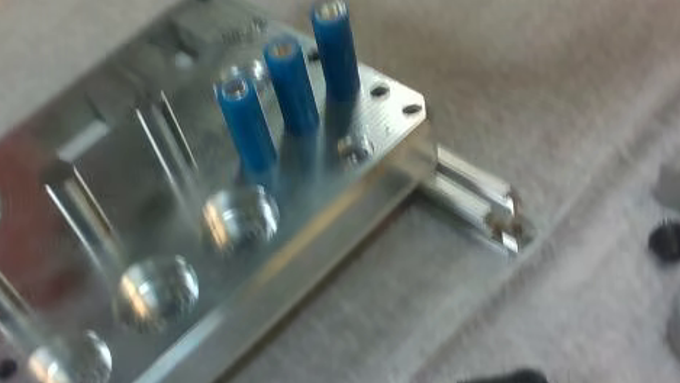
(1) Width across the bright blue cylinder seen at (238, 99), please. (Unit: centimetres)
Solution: 1.7 centimetres
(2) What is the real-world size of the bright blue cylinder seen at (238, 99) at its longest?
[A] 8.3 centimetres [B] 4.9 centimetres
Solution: [B]
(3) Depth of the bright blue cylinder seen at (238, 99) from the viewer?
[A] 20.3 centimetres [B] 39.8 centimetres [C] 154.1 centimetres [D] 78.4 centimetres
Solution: [B]
